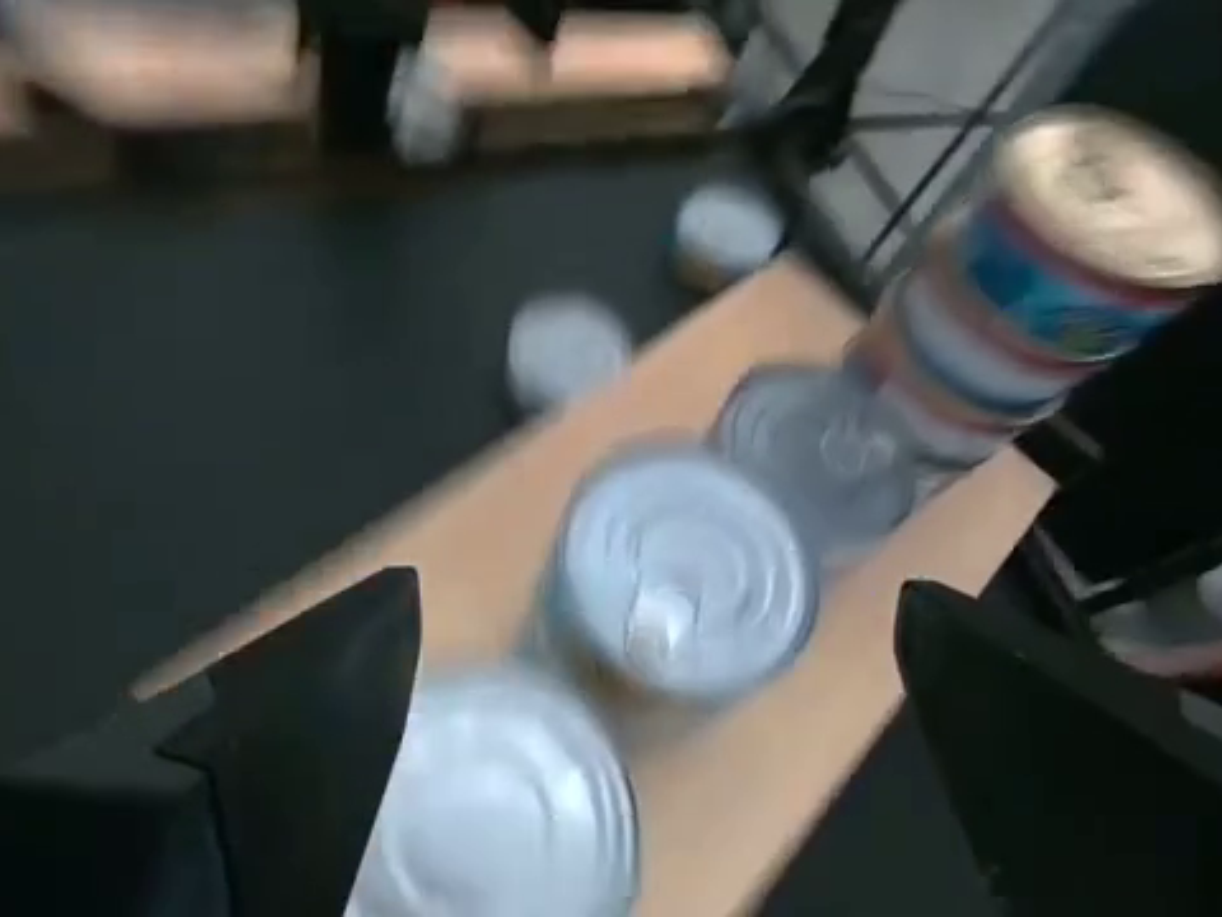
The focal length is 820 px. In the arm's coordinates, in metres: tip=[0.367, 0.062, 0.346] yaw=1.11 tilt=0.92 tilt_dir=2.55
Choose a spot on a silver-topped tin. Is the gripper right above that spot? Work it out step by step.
Silver-topped tin: at (798, 431)
Where the gripper would land: (549, 780)
Error right in the image ≈ 0.103 m
Error up in the image ≈ 0.144 m
Image right, in the arm's axes = (cos(yaw), sin(yaw)) = (cos(1.11), sin(1.11)) = (0.445, 0.896)
Image up, in the arm's axes = (-sin(yaw), cos(yaw)) = (-0.896, 0.445)
Move = error right * image right + error up * image up = 0.103 * (0.445, 0.896) + 0.144 * (-0.896, 0.445) = (-0.083, 0.156) m
Goal = tip + move = (0.367, 0.062) + (-0.083, 0.156) = (0.284, 0.218) m
Distance to move = sqrt((-0.083)^2 + 0.156^2) = 0.177 m
Lined up (within 0.02 m)? 0.177 >= 0.02, so no
